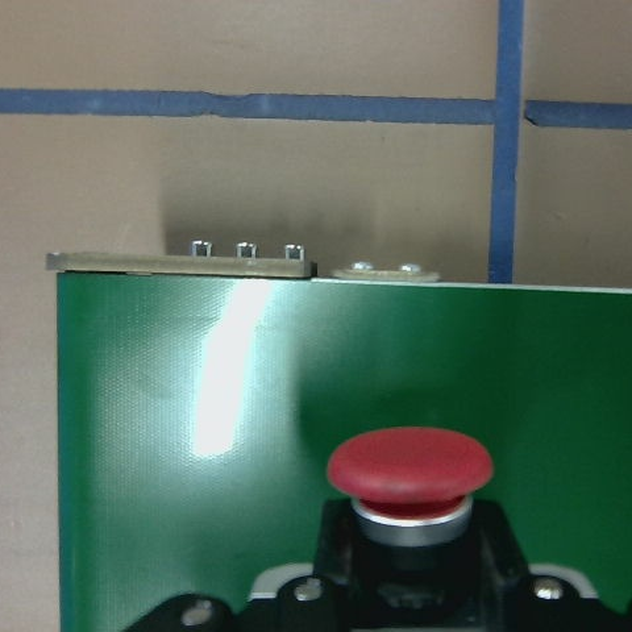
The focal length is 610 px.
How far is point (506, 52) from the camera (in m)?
0.24
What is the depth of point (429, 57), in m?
0.24
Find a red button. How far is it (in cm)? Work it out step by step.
Position in the image: (406, 473)
Endpoints: (328, 472), (491, 472)
Apparent size = 491 - 328 = 163 px
Actual size ≈ 3.8 cm
Depth = focal length · actual size / apparent size = 610 · 3.8 / 163 = 14.2 cm
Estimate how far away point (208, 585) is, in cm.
19.1
